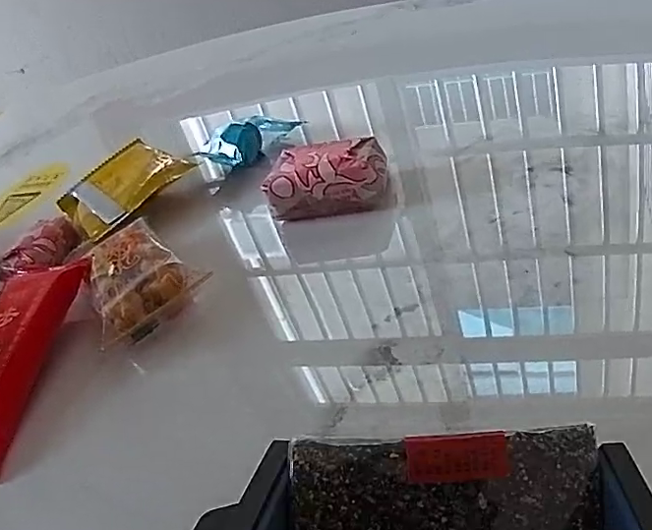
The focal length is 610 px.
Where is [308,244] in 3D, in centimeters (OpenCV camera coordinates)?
(-0.8, -0.9, 25.6)

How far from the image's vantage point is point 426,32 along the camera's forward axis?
0.454 m

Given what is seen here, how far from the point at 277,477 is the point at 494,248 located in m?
0.140

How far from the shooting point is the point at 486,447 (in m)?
0.100

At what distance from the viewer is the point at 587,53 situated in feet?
1.124

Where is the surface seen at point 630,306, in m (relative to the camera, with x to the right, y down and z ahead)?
(0.095, 0.012, 0.172)

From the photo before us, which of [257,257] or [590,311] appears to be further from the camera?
[257,257]

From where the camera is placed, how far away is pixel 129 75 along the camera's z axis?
0.667 meters

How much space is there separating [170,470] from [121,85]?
22.16 inches

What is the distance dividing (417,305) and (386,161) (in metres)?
0.088

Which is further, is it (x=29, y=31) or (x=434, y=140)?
(x=29, y=31)

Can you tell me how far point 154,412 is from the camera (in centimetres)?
20.4

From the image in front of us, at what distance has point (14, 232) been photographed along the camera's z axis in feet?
1.307

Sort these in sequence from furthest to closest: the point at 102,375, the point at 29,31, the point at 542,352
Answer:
the point at 29,31
the point at 102,375
the point at 542,352

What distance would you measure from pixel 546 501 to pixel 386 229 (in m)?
0.162

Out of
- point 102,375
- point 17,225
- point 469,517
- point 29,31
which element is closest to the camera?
point 469,517

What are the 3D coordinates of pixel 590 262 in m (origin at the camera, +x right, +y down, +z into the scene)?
(0.090, -0.002, 0.193)

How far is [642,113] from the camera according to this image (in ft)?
0.866

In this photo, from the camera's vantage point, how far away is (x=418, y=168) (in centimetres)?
27.9

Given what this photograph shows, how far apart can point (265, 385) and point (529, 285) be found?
0.310 ft

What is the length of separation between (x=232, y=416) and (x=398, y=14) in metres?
0.443

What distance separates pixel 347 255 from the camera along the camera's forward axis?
241 millimetres

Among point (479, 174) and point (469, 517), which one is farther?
point (479, 174)
